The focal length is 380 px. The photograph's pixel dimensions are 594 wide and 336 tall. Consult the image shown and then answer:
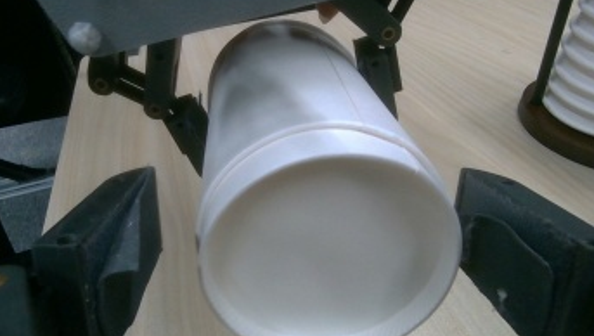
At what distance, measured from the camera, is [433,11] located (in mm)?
432

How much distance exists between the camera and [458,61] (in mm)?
340

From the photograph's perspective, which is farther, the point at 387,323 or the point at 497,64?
the point at 497,64

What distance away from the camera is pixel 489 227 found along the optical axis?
0.083m

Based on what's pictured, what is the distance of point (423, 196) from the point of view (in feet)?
0.255

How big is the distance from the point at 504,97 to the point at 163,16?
29.1 centimetres

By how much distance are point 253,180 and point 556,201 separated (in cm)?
20.7

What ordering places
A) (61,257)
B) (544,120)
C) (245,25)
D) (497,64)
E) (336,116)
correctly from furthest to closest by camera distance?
(245,25) → (497,64) → (544,120) → (336,116) → (61,257)

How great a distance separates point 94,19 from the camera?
0.215 ft

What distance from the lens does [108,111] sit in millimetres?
293

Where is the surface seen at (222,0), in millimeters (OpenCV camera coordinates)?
(-13, -29, 65)

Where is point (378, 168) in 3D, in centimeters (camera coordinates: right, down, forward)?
(1.5, 0.0, 7.4)

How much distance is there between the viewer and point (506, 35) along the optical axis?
1.241 feet

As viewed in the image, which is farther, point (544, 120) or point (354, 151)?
point (544, 120)

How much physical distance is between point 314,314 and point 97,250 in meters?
0.052

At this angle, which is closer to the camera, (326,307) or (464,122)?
(326,307)

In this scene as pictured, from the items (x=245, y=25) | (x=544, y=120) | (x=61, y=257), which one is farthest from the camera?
(x=245, y=25)

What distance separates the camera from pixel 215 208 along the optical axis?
0.243ft

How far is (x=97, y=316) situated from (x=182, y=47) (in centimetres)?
35.7

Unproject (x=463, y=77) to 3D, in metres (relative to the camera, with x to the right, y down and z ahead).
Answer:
(0.136, -0.075, 0.319)

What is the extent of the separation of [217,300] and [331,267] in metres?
0.027

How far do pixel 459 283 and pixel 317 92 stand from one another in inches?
5.17

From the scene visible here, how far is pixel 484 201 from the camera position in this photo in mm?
87
